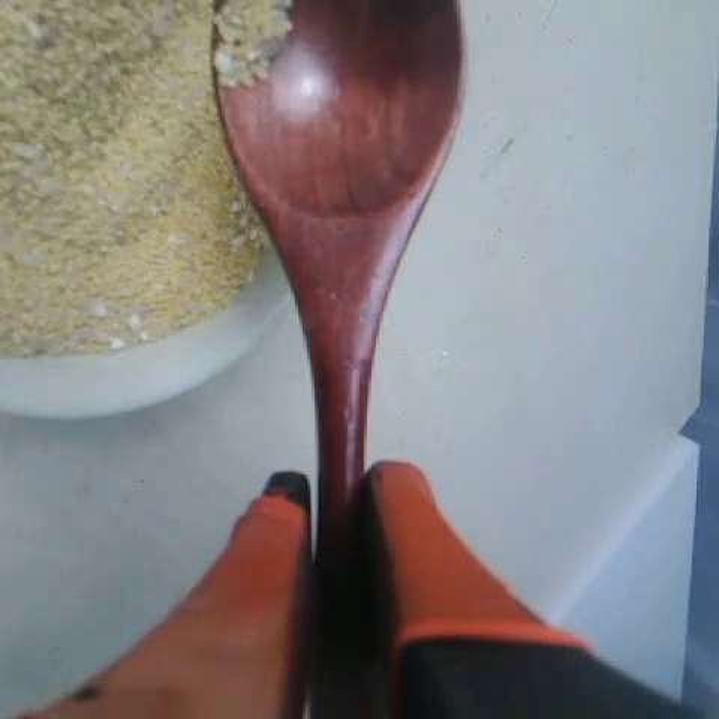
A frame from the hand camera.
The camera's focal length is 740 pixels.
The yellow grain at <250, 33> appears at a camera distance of 11.2 cm.
